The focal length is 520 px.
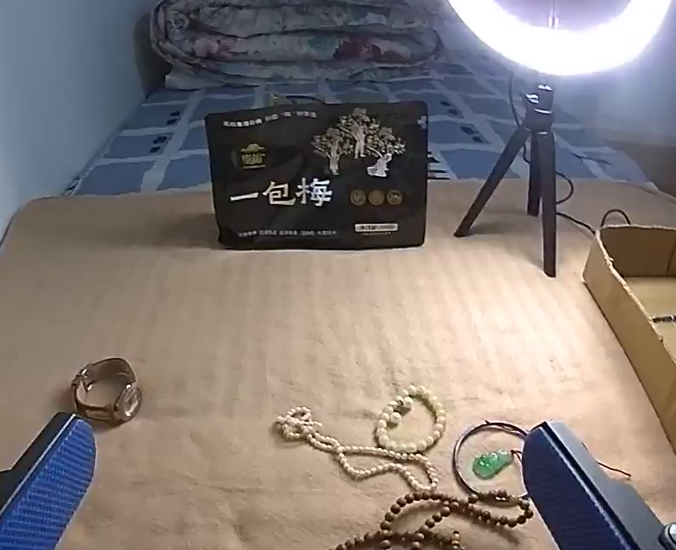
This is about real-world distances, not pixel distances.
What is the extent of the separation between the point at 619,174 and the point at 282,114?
62.7 cm

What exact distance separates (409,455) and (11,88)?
0.67 m

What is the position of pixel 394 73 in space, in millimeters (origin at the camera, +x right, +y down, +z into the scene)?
(145, -501, 1230)

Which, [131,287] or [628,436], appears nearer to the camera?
[628,436]

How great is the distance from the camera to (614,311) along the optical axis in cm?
45.3

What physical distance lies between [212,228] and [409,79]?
826 mm

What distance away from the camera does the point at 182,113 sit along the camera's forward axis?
1.04 meters

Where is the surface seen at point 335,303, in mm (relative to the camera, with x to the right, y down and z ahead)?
(-2, 27, 503)

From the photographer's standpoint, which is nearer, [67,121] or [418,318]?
[418,318]

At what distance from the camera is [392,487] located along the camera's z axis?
337mm

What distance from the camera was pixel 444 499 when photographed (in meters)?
0.32

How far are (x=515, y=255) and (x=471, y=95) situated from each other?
714mm

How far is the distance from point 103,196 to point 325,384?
44.8 centimetres

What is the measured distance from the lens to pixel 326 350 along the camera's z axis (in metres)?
0.45

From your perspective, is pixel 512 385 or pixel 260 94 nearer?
pixel 512 385

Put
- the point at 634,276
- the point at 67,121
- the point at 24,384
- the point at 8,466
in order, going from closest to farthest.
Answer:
the point at 8,466 < the point at 24,384 < the point at 634,276 < the point at 67,121

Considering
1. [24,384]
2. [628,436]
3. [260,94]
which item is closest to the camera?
[628,436]

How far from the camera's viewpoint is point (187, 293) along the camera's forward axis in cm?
50.9

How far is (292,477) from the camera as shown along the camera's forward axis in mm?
343

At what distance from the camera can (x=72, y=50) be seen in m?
0.76

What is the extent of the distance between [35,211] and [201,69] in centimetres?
67.2

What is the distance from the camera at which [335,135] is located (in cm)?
53.8

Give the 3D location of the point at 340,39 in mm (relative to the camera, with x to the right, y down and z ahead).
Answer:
(13, -566, 1162)
